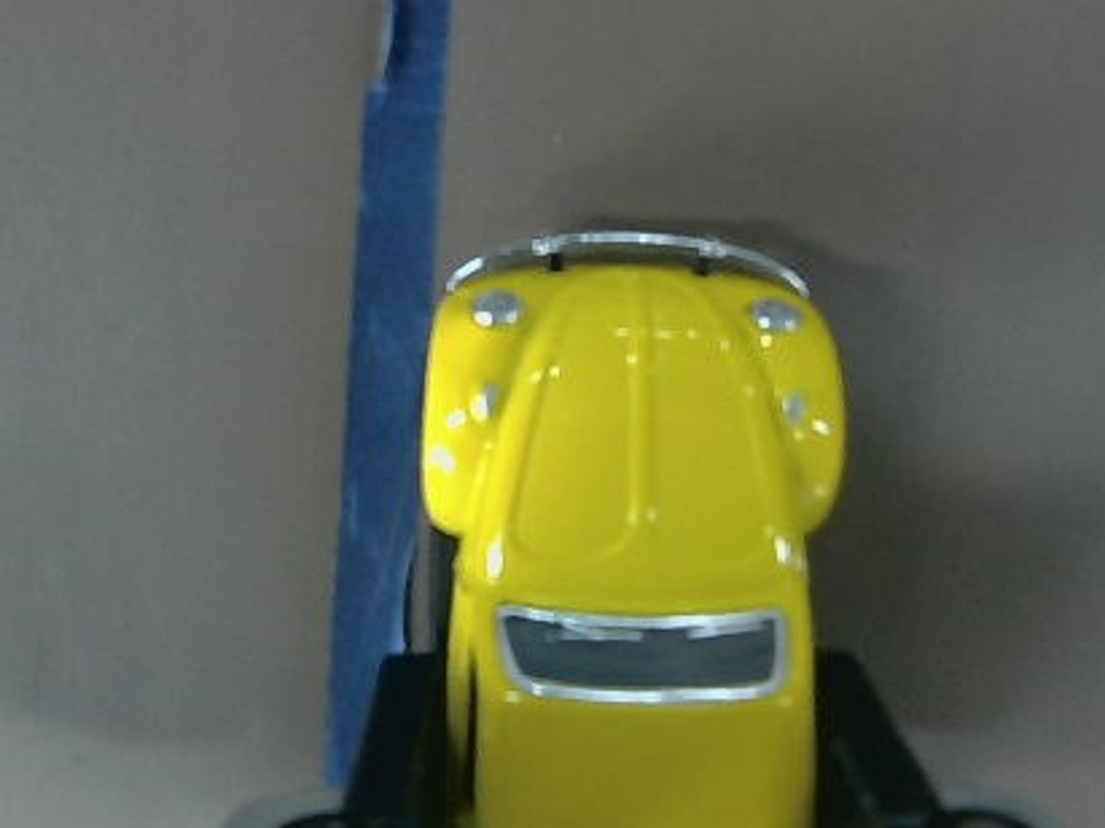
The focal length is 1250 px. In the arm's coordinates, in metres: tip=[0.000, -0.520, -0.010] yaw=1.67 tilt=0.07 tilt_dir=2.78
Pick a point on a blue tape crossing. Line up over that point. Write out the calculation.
Blue tape crossing: at (377, 530)
Spot straight below the gripper: (615, 728)
Gap right in the picture ≈ -0.031 m
Gap up in the picture ≈ 0.026 m
Picture right, in the arm's axes = (cos(yaw), sin(yaw)) = (cos(1.67), sin(1.67)) = (-0.099, 0.995)
Picture up, in the arm's axes = (-sin(yaw), cos(yaw)) = (-0.995, -0.099)
Move = gap right × picture right + gap up × picture up = -0.031 × (-0.099, 0.995) + 0.026 × (-0.995, -0.099) = (-0.023, -0.033) m
Target = tip + move = (0.000, -0.520) + (-0.023, -0.033) = (-0.023, -0.553) m
Length of the move = √((-0.023)² + (-0.033)²) = 0.040 m
Lined up to begin with (within 0.02 m)? 0.040 ≥ 0.02, so no
